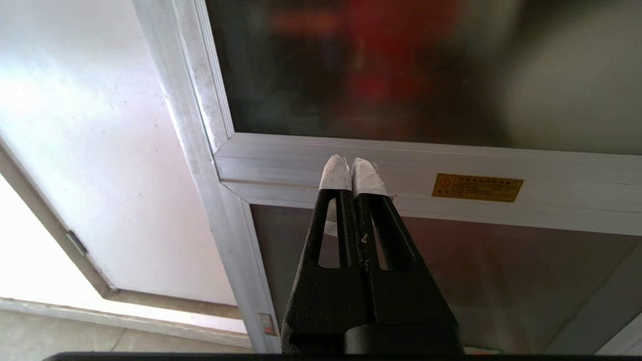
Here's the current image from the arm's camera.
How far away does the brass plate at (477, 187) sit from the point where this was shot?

Estimated at 339 millimetres.

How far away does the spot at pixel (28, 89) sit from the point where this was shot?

Estimated at 644 millimetres.

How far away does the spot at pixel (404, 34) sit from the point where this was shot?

Estimated at 273 millimetres.

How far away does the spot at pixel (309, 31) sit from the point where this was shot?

Estimated at 283 millimetres.

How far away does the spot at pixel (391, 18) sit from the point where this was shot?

Estimated at 267 millimetres.

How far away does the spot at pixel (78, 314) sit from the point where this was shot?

Estimated at 1189 millimetres.

